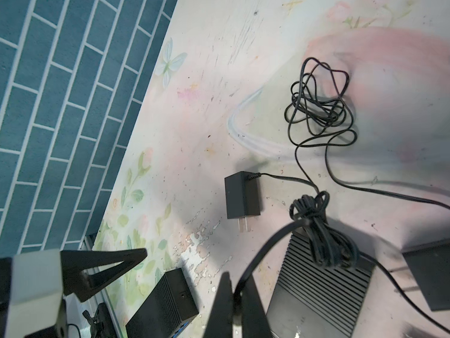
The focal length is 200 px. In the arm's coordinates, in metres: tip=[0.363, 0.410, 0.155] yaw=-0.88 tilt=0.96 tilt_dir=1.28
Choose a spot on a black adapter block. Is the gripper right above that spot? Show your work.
Black adapter block: pixel (243, 197)
Going straight down, the gripper lands at: (311, 257)
Error right in the picture ≈ -0.073 m
Error up in the picture ≈ 0.055 m
Picture right, in the arm's axes = (cos(yaw), sin(yaw)) = (cos(-0.88), sin(-0.88)) = (0.637, -0.771)
Picture up, in the arm's axes = (-sin(yaw), cos(yaw)) = (0.771, 0.637)
Move = error right × picture right + error up × picture up = -0.073 × (0.637, -0.771) + 0.055 × (0.771, 0.637) = (-0.004, 0.091) m
Goal = tip + move = (0.363, 0.410) + (-0.004, 0.091) = (0.359, 0.501) m
Distance to move = √((-0.004)² + 0.091²) = 0.091 m
Lined up (within 0.02 m)? 0.091 ≥ 0.02, so no
